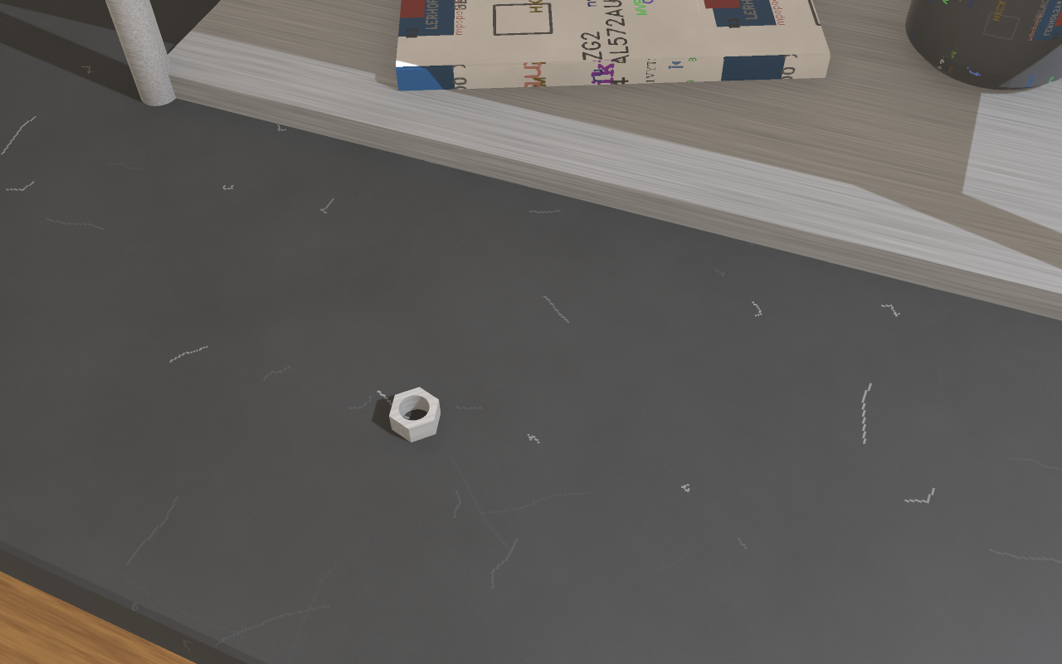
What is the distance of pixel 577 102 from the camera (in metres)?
0.48

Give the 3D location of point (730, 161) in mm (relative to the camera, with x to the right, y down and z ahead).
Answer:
(84, -72, 456)

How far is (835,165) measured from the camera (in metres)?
0.45

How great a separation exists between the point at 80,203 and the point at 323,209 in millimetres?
105

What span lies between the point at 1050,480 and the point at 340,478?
24.3cm

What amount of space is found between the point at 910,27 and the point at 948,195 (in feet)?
0.33

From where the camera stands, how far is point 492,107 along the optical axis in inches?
18.97

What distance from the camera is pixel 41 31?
1.798 feet

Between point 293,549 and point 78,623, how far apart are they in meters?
0.94

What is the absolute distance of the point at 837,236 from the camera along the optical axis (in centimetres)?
42.7

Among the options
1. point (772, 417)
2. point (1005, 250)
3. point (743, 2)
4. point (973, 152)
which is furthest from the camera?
point (743, 2)

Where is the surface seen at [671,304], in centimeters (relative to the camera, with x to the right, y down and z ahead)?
(5.5, -1.1, 42.4)

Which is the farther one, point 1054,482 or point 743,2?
point 743,2

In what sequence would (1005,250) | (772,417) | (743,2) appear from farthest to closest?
(743,2), (1005,250), (772,417)

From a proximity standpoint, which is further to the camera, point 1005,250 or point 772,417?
point 1005,250

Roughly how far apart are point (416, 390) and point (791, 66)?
9.15 inches

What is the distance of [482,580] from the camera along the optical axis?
350 mm

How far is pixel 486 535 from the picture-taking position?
0.36 m

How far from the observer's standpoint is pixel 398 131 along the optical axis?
0.47 meters

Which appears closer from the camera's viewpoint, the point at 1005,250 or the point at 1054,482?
the point at 1054,482

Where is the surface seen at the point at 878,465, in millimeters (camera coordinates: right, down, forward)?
(120, 46, 375)

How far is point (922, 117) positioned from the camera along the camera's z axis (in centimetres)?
47.3

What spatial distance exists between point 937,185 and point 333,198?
25.3cm
